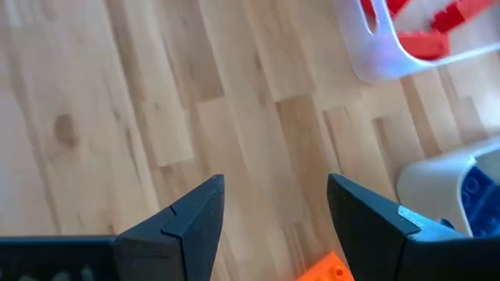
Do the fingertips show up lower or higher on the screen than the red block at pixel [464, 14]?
lower

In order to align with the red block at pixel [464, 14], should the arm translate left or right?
right

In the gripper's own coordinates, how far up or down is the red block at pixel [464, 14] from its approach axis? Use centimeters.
up by 8.5

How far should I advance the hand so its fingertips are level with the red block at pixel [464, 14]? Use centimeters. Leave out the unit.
16.9

